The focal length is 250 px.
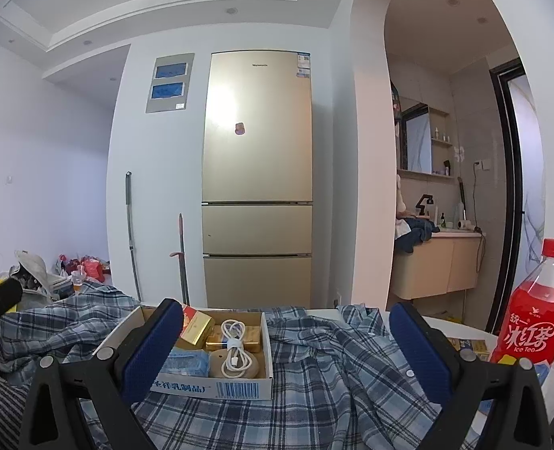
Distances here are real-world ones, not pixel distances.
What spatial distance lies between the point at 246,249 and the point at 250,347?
0.822 meters

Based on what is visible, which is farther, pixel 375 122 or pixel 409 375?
pixel 375 122

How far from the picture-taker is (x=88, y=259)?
241.4 centimetres

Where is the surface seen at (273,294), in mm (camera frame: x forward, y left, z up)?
(1190, 16, -345)

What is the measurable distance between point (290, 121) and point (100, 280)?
287.3 centimetres

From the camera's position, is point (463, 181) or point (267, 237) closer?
point (267, 237)

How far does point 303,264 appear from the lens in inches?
46.62

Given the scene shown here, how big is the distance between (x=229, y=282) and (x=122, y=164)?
1.268 meters

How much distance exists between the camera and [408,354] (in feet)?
0.264

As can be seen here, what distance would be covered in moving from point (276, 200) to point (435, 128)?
63.64 inches

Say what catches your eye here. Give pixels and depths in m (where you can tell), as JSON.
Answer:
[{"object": "white table", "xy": [470, 329], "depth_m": 0.360}, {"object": "cardboard box", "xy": [213, 389], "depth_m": 0.238}, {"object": "red ice tea bottle", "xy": [534, 322]}]

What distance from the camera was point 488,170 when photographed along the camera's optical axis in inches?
54.09

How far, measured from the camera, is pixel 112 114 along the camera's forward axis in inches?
116.13

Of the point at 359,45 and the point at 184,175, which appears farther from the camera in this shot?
the point at 184,175

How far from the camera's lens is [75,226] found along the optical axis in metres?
2.453

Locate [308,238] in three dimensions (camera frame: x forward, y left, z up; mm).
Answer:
(1178, -151, -65)

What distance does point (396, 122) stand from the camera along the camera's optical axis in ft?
4.300

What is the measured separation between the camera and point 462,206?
1.606m
